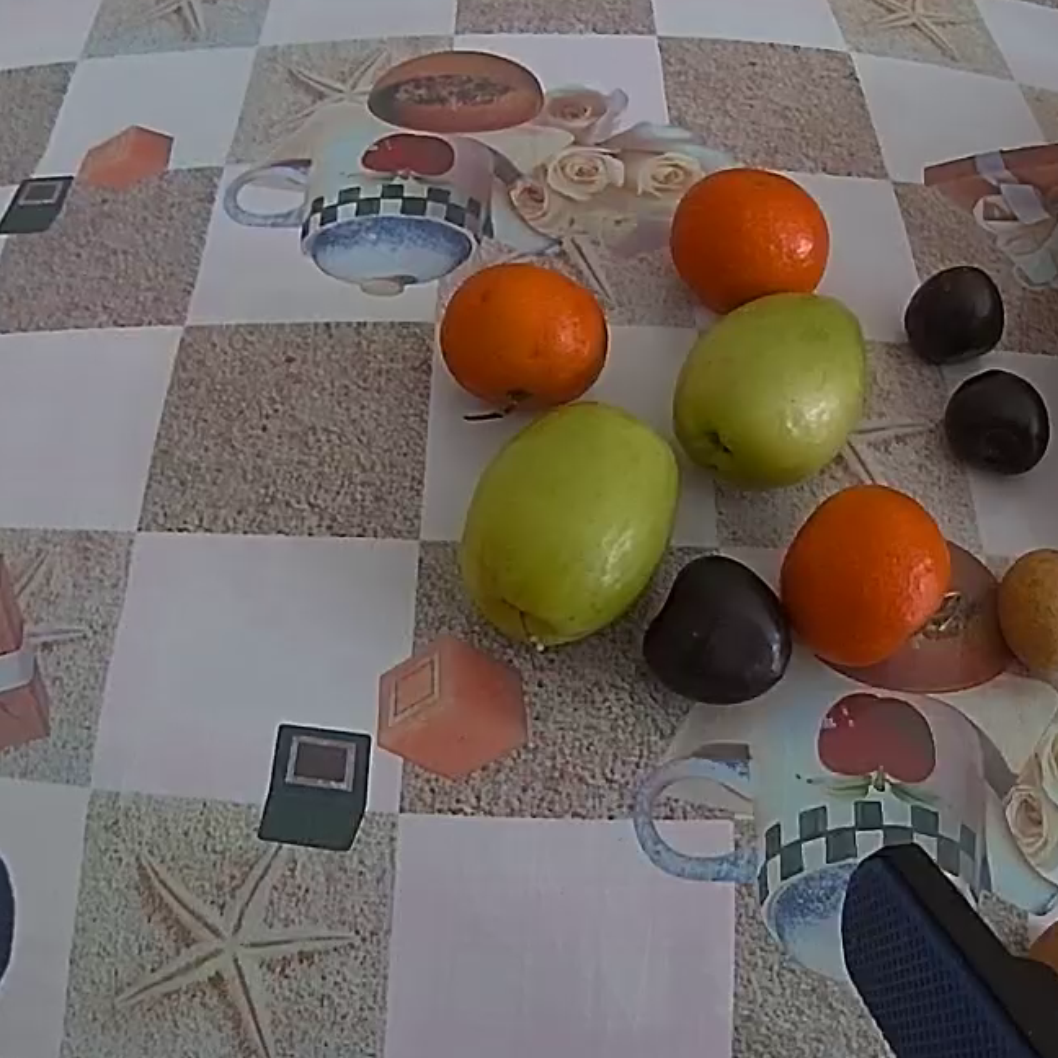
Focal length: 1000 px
1. Looking at the picture, what's the actual width of the green fruit near 569,516?
a) 4 centimeters
b) 2 centimeters
a
2. distance from camera to the green fruit near 569,516?
a) 18 centimeters
b) 94 centimeters
c) 55 centimeters
d) 32 centimeters
a
